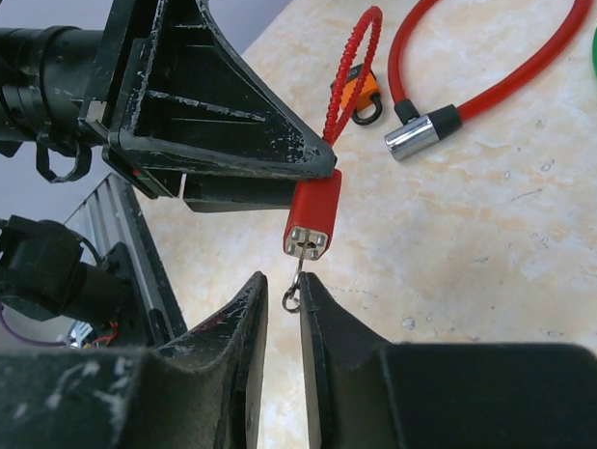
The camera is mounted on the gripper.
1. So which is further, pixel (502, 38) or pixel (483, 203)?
pixel (502, 38)
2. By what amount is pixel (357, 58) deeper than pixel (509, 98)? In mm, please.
138 mm
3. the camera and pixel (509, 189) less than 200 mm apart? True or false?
false
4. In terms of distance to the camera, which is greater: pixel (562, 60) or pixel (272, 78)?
pixel (272, 78)
